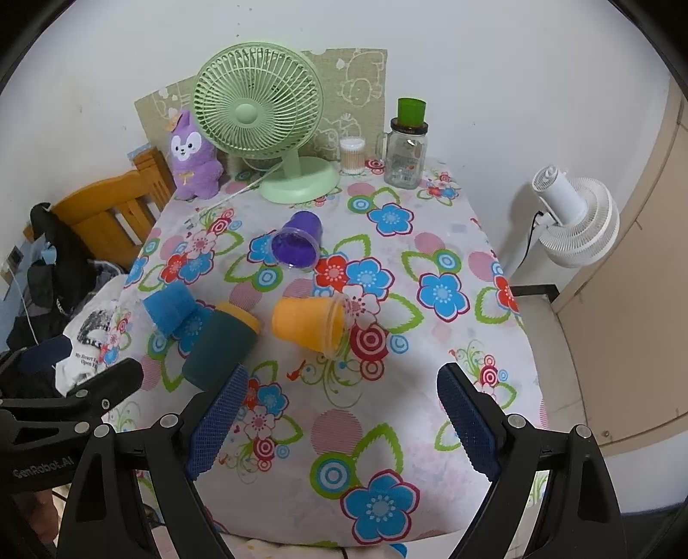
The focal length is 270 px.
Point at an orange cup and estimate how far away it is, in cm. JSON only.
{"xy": [309, 324], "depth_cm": 28.5}
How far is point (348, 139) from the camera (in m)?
0.507
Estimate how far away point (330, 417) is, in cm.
28.3
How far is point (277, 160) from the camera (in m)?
0.587
